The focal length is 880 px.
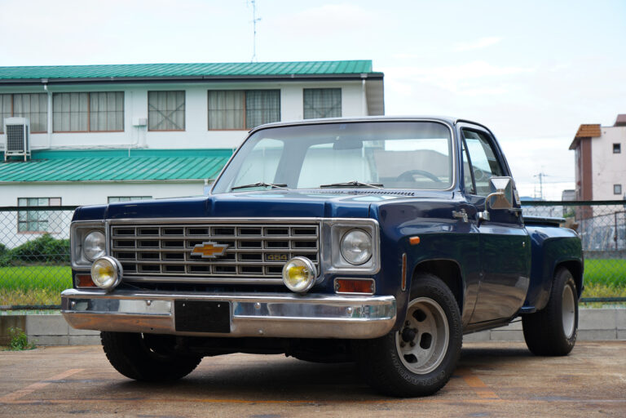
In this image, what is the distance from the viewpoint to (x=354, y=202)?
5195mm

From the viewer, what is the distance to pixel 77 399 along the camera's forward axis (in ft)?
18.8

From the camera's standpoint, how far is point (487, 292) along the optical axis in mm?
6555

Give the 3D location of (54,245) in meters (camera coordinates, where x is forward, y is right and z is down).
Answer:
(10.68, -3.15, 0.44)

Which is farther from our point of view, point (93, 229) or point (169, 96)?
point (169, 96)

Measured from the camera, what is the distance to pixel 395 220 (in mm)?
5262

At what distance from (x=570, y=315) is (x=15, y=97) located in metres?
27.8

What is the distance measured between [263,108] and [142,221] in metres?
26.0

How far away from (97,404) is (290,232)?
1642mm

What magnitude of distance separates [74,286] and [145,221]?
2.53 ft

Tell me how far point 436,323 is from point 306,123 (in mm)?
2138

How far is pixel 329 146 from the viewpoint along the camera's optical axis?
6.77 meters

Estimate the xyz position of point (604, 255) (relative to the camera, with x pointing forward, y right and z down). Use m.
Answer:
(11.06, 3.67, 0.59)

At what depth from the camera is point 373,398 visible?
5.54 meters

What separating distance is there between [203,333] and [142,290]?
22.9 inches

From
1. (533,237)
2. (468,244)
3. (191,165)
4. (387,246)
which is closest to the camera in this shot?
(387,246)

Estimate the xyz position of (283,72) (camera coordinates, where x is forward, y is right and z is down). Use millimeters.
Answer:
(31891, -1081, -4960)

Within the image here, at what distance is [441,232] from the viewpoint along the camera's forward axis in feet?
19.0

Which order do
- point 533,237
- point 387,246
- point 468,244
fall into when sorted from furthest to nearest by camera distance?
1. point 533,237
2. point 468,244
3. point 387,246

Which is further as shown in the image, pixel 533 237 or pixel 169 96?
pixel 169 96

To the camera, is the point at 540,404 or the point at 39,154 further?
the point at 39,154

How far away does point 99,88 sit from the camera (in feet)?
104

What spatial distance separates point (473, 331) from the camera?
6754mm
